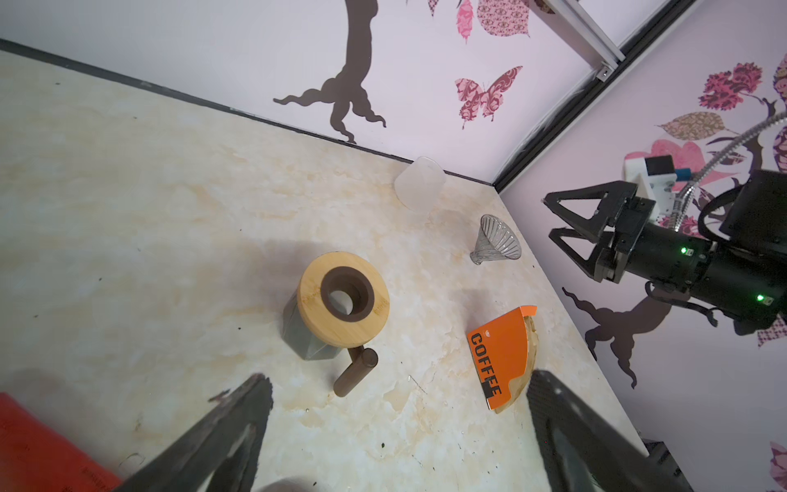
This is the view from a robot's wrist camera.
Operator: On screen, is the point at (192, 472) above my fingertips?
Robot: no
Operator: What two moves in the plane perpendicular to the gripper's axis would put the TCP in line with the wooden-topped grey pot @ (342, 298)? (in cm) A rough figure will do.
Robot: left: 6 centimeters, then down: 11 centimeters
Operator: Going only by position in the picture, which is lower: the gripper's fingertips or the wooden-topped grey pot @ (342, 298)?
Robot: the gripper's fingertips
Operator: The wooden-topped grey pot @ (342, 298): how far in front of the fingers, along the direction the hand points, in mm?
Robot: 188 millimeters
